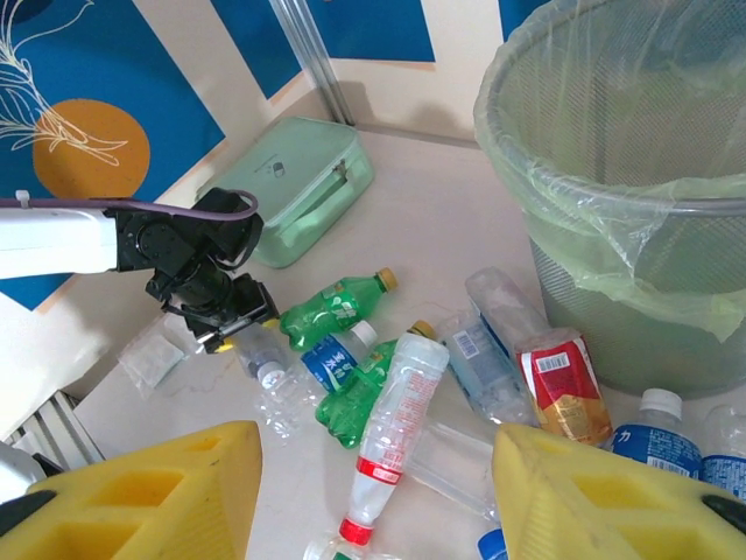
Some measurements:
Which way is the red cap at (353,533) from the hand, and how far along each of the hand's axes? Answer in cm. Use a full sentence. In gripper coordinates, the offset from the fingertips to the red cap at (353,533) is 1.9cm left, 33.1cm down and 20.5cm forward.
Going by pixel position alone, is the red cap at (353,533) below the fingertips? Yes.
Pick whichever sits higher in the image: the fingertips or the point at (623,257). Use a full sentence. In the image, the point at (623,257) appears higher than the fingertips.
